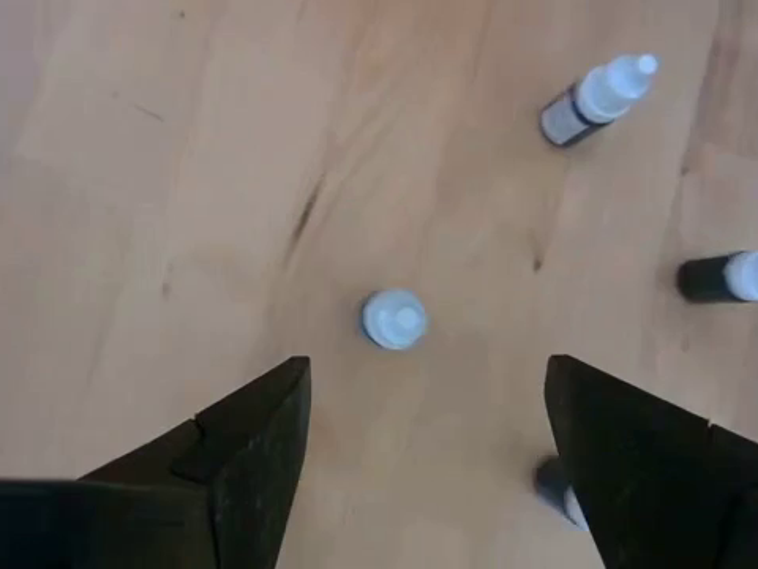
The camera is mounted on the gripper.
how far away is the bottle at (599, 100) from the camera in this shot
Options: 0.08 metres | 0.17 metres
0.17 metres
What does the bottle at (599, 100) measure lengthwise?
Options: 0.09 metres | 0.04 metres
0.04 metres
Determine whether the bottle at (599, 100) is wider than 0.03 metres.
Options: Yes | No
No
